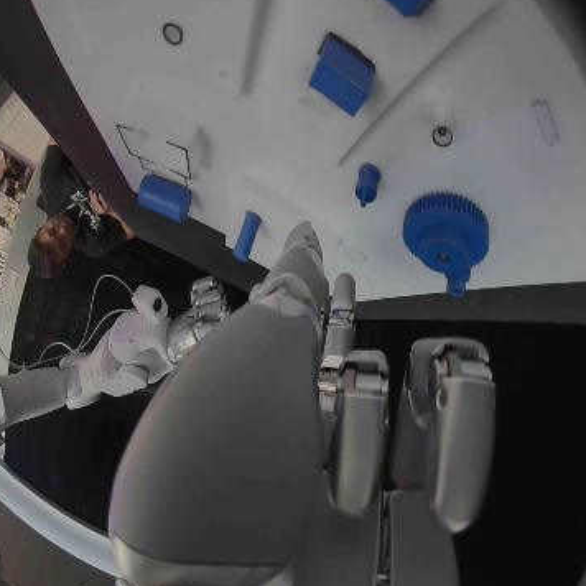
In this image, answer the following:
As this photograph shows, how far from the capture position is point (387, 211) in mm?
159

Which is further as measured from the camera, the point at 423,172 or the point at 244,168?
the point at 244,168

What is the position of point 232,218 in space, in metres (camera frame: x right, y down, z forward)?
(-0.064, -0.067, 0.231)

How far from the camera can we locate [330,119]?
0.346 feet

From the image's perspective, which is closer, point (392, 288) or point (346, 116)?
point (346, 116)

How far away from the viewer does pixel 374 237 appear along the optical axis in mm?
195

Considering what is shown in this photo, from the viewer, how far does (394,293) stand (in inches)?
10.78

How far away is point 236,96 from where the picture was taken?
114 millimetres

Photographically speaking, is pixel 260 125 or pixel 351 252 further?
pixel 351 252

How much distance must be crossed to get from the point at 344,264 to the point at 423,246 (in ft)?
0.42

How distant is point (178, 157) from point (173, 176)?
0.232 ft

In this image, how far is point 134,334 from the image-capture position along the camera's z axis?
0.28 metres

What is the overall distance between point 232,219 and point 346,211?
0.12 meters

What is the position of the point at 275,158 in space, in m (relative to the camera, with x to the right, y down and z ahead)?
(-0.011, -0.080, 0.154)

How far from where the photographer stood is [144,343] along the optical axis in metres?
0.29

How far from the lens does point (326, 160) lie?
0.13m

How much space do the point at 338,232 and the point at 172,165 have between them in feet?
0.52
